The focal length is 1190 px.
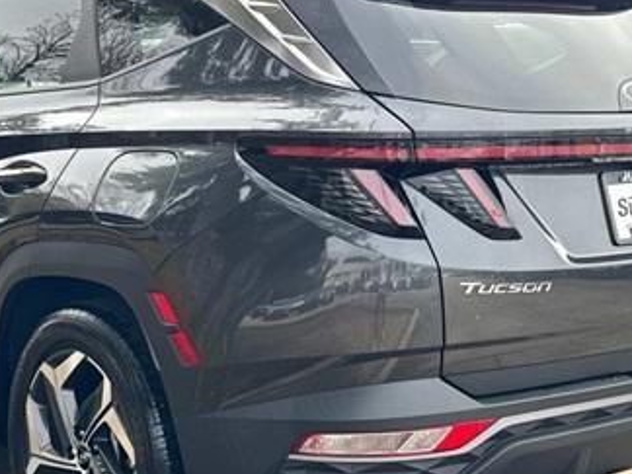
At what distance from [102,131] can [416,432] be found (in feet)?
3.62

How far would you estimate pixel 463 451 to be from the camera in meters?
2.52

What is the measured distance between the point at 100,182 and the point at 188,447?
0.69 metres

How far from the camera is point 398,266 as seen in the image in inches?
96.3

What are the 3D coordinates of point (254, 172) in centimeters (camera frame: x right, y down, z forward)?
(-13, -14, 256)

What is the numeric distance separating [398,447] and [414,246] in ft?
1.38

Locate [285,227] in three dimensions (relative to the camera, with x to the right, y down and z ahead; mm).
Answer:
(-64, -20, 2497)

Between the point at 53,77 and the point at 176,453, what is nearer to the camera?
the point at 176,453

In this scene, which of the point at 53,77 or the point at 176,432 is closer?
the point at 176,432

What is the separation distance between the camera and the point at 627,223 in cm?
274

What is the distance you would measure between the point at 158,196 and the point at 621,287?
3.49ft

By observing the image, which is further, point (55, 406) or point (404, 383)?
point (55, 406)

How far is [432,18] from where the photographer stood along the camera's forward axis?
109 inches

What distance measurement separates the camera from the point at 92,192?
9.51ft

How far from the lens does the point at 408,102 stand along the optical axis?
2533 millimetres

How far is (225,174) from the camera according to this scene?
103 inches

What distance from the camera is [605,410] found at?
8.90ft

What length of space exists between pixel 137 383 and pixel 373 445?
2.08 ft

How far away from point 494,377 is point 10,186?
4.67 ft

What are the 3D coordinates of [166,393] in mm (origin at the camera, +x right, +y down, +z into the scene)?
(-344, 360, 2728)

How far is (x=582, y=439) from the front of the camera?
2654mm
